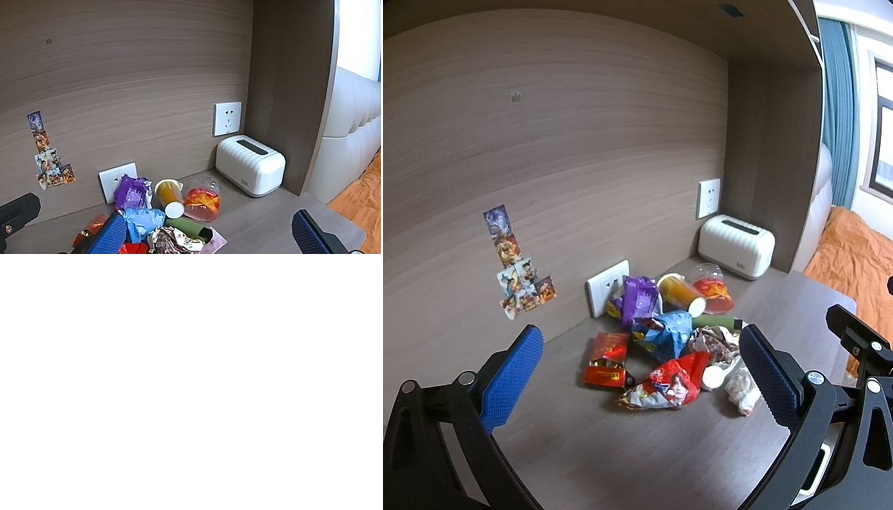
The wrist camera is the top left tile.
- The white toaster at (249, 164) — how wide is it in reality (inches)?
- 4.9 in
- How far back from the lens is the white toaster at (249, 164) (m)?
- 0.456 m
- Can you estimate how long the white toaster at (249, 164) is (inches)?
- 7.4 in
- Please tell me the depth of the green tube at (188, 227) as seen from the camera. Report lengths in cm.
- 34.7 cm
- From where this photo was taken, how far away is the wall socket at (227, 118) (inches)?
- 20.9 in
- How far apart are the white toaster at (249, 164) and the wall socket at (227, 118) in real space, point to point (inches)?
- 5.8 in
